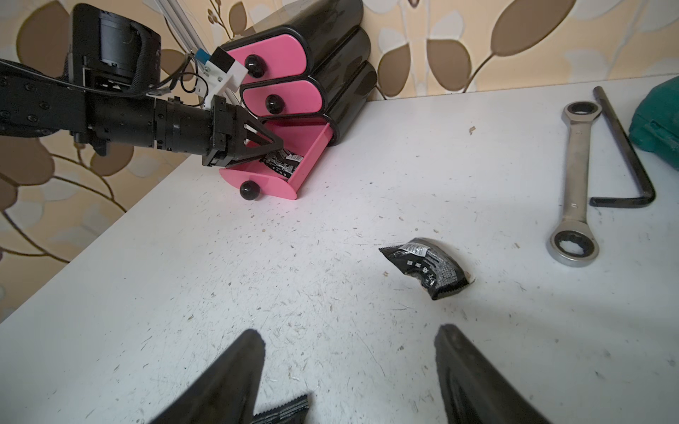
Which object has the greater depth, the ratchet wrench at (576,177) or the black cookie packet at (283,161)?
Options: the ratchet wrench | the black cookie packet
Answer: the black cookie packet
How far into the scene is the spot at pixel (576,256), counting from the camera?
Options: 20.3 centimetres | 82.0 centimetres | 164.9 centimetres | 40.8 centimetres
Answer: 20.3 centimetres
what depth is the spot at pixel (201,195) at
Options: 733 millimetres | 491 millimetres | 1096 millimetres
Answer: 491 millimetres
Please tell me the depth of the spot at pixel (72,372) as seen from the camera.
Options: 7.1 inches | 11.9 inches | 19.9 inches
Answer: 11.9 inches
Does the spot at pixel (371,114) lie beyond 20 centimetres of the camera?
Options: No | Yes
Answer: Yes
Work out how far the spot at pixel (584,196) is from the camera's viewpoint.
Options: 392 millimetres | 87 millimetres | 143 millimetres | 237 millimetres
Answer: 237 millimetres
